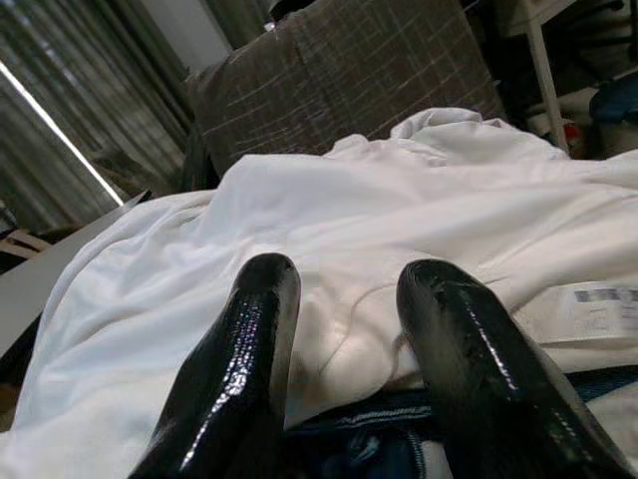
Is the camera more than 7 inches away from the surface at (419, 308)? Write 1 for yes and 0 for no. 0
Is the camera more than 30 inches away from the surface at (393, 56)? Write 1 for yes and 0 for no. 0
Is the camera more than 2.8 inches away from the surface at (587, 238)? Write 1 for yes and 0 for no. 1
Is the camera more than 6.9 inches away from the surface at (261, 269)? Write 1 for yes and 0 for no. 0
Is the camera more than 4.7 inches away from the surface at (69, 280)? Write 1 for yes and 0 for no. 1
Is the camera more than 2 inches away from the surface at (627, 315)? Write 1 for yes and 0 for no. 1
